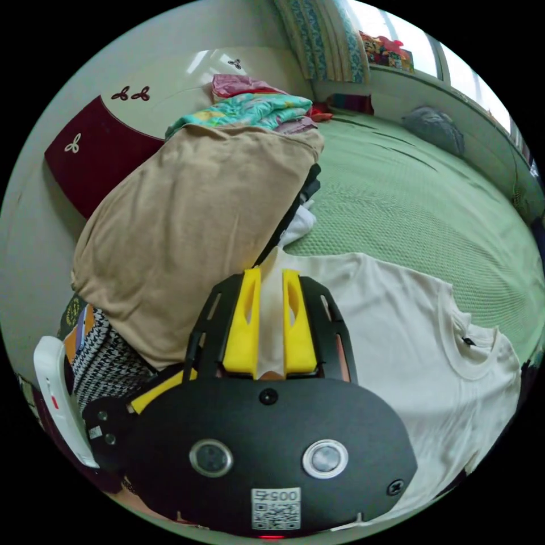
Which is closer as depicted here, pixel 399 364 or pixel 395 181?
pixel 399 364

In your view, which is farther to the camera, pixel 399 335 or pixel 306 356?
pixel 399 335

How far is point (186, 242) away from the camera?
0.481 feet

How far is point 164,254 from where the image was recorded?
0.487 feet

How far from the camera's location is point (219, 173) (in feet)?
0.506

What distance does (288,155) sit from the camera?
142mm

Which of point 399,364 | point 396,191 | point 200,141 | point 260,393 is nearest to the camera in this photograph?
point 260,393

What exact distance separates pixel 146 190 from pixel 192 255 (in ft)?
0.411

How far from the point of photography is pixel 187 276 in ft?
0.481

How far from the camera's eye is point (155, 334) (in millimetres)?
154

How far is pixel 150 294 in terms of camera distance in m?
0.152

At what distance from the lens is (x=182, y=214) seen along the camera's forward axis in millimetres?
148

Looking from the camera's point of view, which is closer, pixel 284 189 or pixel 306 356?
pixel 306 356

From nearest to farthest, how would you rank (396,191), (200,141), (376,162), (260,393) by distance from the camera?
(260,393) → (200,141) → (396,191) → (376,162)

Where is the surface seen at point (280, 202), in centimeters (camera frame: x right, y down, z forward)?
(0.8, -7.1, 14.7)

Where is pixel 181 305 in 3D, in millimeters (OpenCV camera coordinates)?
(-96, 32, 150)

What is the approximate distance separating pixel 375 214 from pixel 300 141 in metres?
0.178

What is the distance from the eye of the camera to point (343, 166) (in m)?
0.328

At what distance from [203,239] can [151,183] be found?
127 millimetres

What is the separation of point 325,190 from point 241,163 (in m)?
0.195

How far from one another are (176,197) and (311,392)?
20.5 centimetres

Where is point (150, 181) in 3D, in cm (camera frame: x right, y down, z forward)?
(-16.4, -12.5, 15.5)

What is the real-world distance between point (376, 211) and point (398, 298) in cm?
16.0
